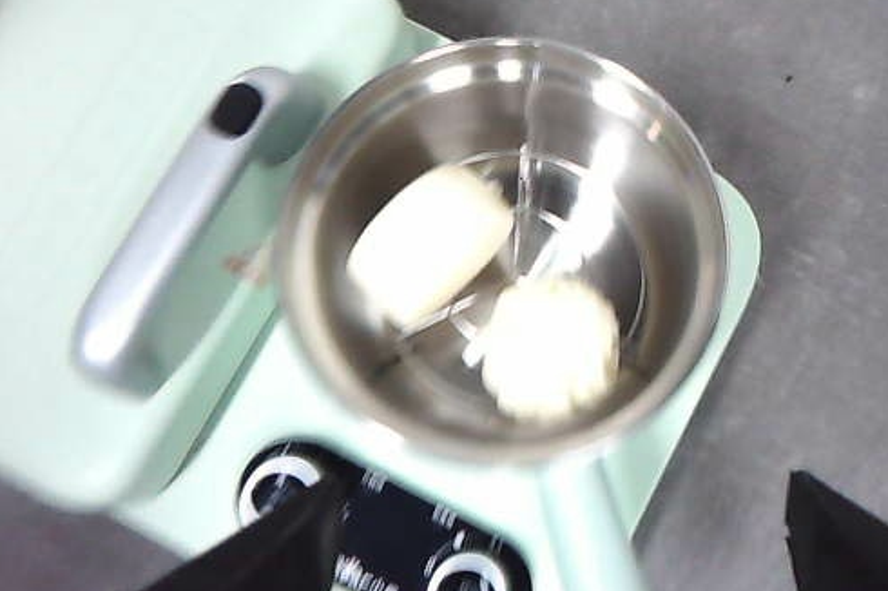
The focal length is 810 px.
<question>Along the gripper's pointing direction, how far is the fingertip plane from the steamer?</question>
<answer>~19.7 centimeters.</answer>
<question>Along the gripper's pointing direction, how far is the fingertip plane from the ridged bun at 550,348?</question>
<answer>~16.5 centimeters.</answer>
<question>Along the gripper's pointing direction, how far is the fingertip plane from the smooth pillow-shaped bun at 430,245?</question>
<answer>~17.5 centimeters.</answer>
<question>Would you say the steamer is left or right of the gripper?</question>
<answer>Left.</answer>
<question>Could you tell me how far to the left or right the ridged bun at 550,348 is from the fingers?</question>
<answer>0.6 centimeters to the left.</answer>
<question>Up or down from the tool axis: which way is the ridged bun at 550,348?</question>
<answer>Down.</answer>
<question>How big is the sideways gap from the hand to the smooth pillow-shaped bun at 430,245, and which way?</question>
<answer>4.8 centimeters to the left.</answer>
